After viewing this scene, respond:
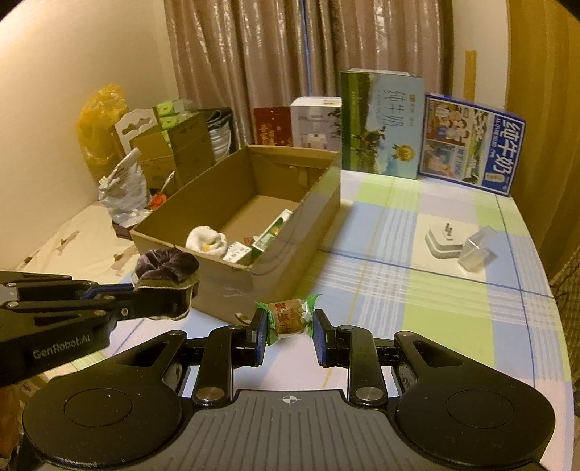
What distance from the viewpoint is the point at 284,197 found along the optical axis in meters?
0.61

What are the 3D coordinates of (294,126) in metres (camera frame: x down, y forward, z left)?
(-0.333, 0.676, -0.013)

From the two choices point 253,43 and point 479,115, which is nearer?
point 479,115

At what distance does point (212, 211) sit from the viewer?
0.51 metres

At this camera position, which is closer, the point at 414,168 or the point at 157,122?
the point at 414,168

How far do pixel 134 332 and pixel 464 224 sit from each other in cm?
66.7

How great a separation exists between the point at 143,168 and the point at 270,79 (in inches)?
37.29

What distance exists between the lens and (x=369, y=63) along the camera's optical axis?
1.20m

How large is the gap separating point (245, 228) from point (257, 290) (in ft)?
0.90

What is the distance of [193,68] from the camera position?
157.5 cm

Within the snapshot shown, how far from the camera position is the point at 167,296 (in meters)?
0.17

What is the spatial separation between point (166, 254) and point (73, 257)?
1.27m

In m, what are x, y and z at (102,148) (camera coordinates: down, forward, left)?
(-0.597, 1.224, 1.087)

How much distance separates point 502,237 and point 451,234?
0.17m

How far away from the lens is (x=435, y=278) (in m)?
0.40

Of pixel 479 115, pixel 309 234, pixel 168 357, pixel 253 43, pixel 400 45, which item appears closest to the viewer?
pixel 168 357

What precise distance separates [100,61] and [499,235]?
2.13 metres

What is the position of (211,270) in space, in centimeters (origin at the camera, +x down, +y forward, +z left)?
(2.2, 29.8, 8.7)

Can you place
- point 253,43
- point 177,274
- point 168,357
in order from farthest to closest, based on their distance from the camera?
point 253,43 > point 177,274 > point 168,357

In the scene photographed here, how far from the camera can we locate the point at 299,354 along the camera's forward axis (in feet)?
1.08

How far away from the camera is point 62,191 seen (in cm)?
119.1

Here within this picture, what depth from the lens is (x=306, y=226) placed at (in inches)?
15.65
